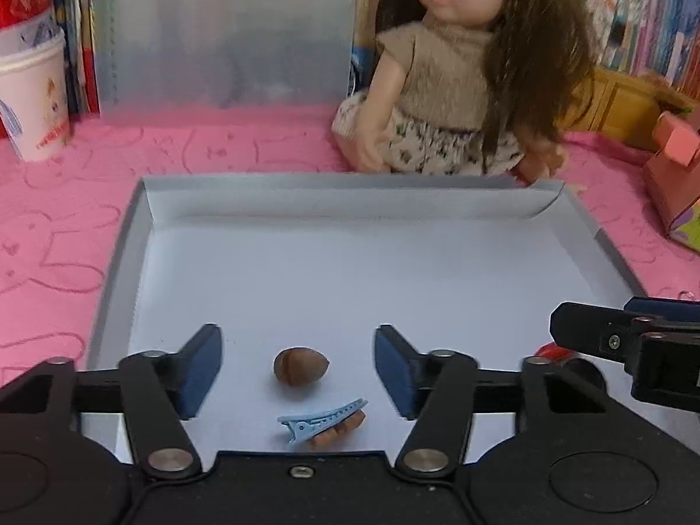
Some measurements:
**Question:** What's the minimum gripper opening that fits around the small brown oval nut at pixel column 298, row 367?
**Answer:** 0.024 m

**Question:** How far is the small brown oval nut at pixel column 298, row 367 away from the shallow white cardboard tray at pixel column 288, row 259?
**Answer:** 0.081 m

